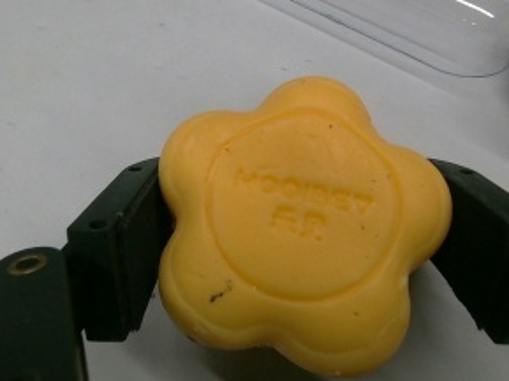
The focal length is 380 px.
In reality, the yellow soap located at [310, 207] is 2 inches wide.
From the viewpoint of this photo, the yellow soap located at [310, 207] is 3 inches away.
